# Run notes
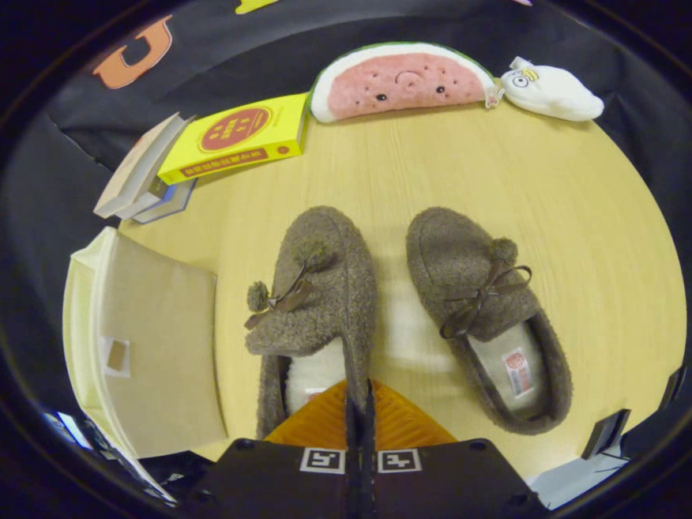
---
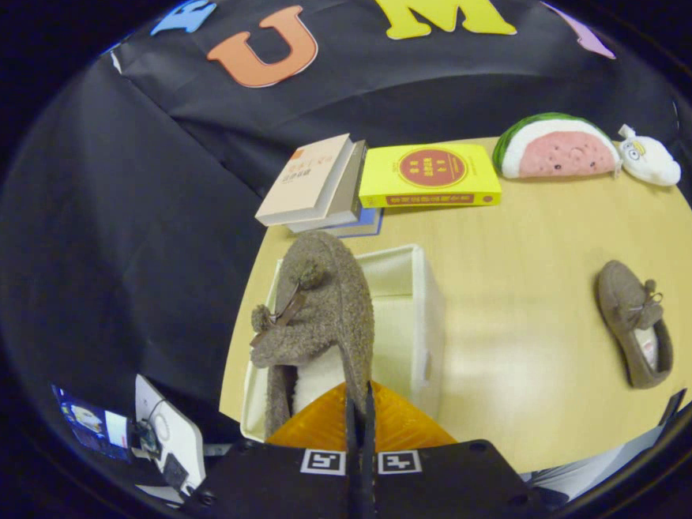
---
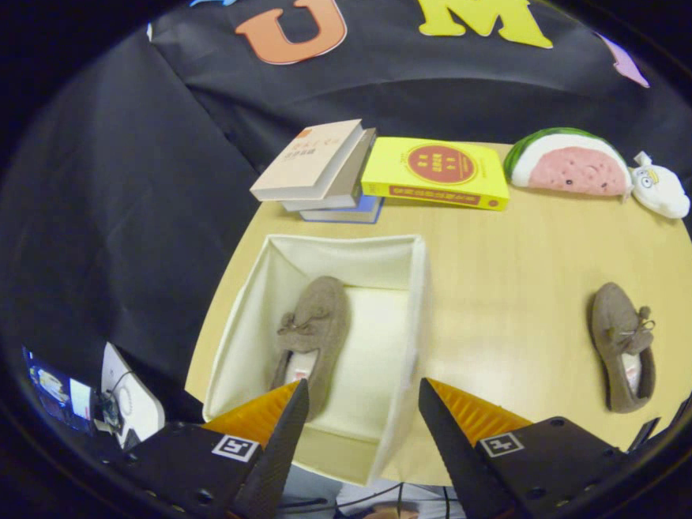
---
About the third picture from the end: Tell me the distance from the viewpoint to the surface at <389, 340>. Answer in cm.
Approx. 22.4 centimeters

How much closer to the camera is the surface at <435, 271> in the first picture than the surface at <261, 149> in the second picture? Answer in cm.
64.6 centimeters

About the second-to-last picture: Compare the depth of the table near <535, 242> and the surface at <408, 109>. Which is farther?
The surface at <408, 109>

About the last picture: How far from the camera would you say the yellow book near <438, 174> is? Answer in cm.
Approx. 42.0 centimeters

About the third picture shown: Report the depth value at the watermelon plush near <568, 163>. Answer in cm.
Approx. 30.0 centimeters

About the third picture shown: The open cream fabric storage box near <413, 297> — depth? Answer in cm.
Approx. 20.3 centimeters

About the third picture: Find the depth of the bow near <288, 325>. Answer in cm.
Approx. 32.7 centimeters

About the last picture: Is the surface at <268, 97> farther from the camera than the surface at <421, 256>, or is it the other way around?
The surface at <268, 97>

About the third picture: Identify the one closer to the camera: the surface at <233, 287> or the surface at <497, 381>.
The surface at <497, 381>

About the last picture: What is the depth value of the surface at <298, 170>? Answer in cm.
Approx. 46.1 centimeters

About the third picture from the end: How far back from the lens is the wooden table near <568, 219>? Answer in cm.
Approx. 21.4 centimeters

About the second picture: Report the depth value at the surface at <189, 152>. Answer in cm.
Approx. 75.7 centimeters

